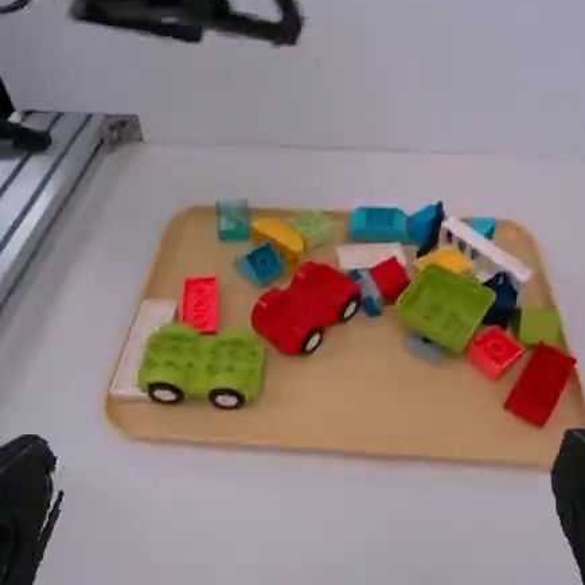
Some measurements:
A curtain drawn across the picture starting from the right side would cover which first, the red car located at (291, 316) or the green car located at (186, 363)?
The red car.

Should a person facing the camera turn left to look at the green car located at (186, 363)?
No.

